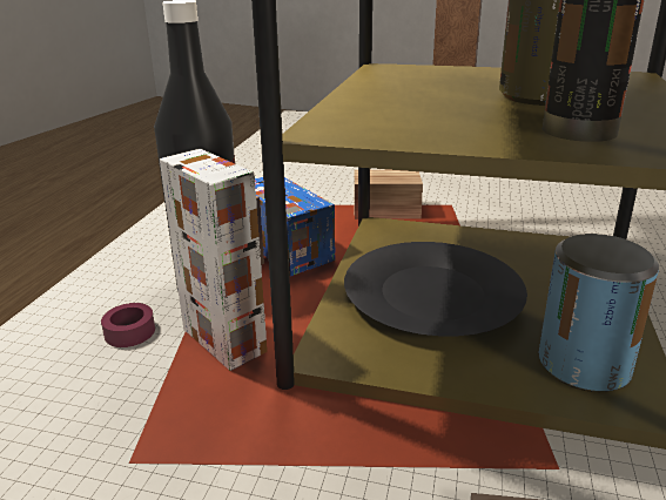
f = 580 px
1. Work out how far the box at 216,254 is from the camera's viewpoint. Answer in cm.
47.3
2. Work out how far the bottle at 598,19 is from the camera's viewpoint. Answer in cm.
36.7
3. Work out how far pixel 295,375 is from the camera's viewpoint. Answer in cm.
50.5
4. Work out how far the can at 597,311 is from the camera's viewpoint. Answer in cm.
44.2
